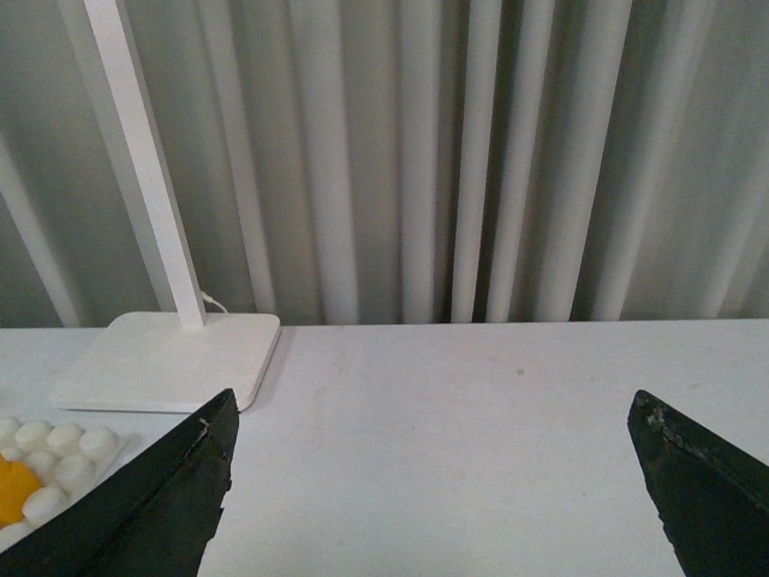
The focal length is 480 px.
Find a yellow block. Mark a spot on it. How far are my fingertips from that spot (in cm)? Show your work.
Where the fingertips would meet: pixel (422, 401), depth: about 10.0 cm
Yellow block: pixel (19, 481), depth: about 35.8 cm
Ahead = object depth - fingertip depth = 35.8 - 10.0 = 25.8 cm
Right of the fingertips: about -28.4 cm
Down from the fingertips: about 11.9 cm
Straight-line distance = sqrt(ahead^2 + right^2 + down^2) = sqrt(25.8^2 + (-28.4)^2 + 11.9^2) = 40.2 cm
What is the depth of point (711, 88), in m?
0.509
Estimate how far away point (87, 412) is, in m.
0.467
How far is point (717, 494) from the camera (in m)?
0.076
